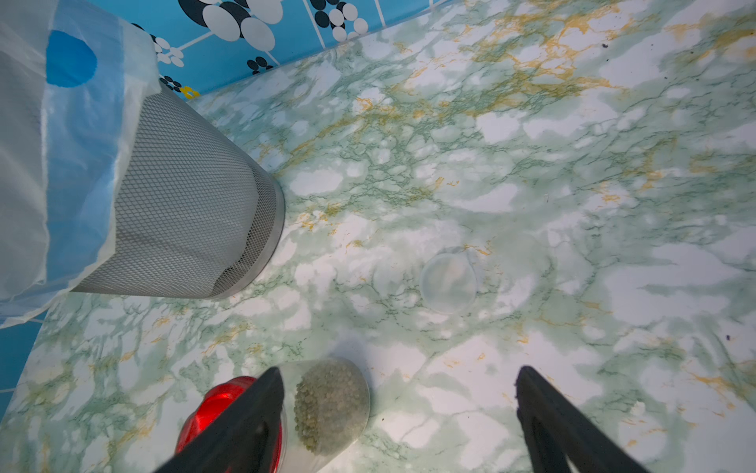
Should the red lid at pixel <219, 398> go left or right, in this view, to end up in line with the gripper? Right
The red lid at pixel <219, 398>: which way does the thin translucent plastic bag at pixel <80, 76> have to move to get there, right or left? Right
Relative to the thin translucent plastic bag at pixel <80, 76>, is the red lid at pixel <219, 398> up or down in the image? Down
